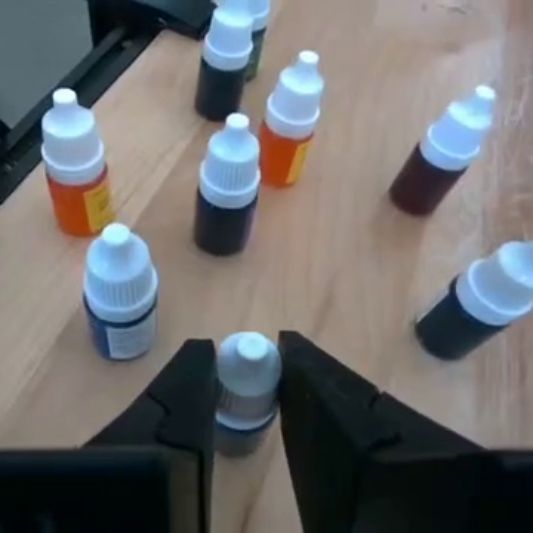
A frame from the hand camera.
Checking: how far is the small white-capped bottle seen at x=286, y=132 from my camera right now?
[A] 15.9 cm [B] 34.8 cm
Answer: [A]
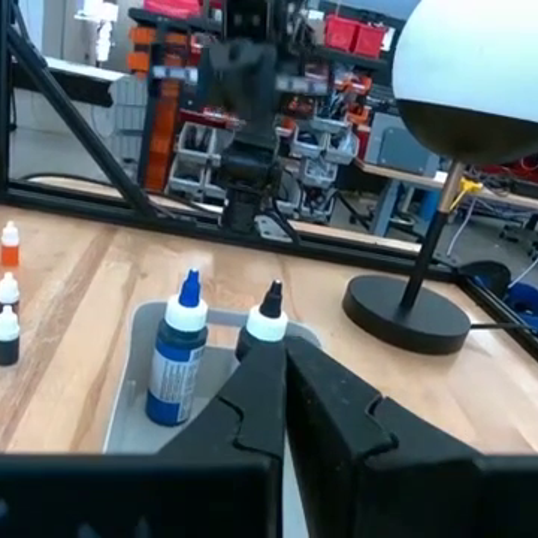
Checking: how far is the tray seen at x=138, y=435 from my camera right now?
[A] 33.7 cm [B] 53.2 cm
Answer: [A]
